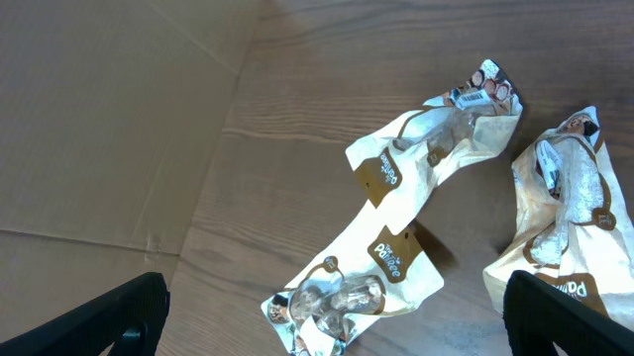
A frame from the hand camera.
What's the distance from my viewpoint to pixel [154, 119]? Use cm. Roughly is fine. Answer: ~55 cm
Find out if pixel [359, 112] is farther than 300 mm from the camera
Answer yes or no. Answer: yes
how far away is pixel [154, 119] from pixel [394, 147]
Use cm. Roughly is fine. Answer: ~41 cm
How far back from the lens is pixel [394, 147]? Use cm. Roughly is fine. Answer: ~42 cm
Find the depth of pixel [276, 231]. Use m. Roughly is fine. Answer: ~0.51 m
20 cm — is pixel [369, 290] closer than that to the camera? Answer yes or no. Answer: no
